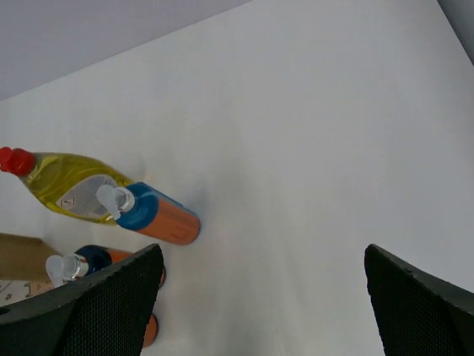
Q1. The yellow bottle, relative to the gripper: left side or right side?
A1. For the yellow bottle, it's left.

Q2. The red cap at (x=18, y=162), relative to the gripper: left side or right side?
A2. For the red cap at (x=18, y=162), it's left.

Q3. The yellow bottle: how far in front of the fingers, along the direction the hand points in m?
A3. Roughly 0.205 meters.

